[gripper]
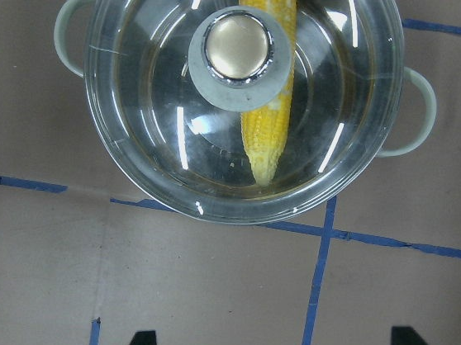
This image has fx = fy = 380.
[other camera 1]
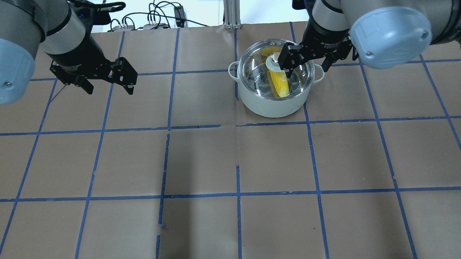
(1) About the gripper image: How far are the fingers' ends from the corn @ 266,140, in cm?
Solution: About 20.8 centimeters
